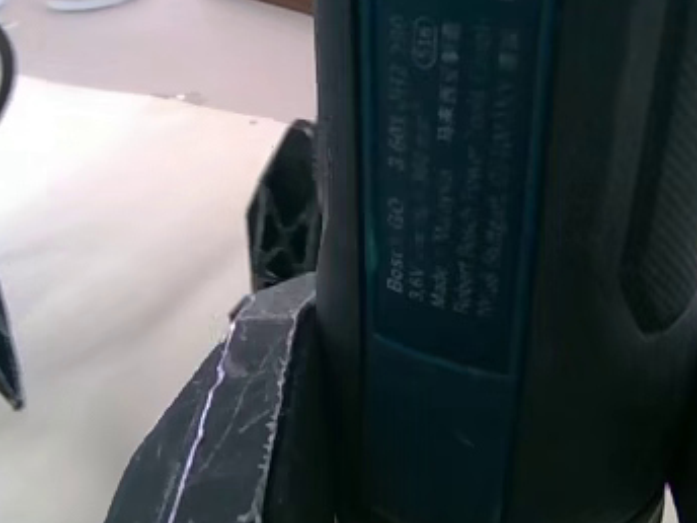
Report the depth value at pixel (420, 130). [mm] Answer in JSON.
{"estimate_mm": 59}
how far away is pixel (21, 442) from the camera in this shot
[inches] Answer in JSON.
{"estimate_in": 12}
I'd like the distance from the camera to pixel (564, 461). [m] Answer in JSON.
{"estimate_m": 0.07}
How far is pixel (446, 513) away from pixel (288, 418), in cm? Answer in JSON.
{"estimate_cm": 2}
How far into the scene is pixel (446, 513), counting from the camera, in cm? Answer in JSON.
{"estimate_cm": 8}
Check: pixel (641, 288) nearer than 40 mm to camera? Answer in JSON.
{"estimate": false}
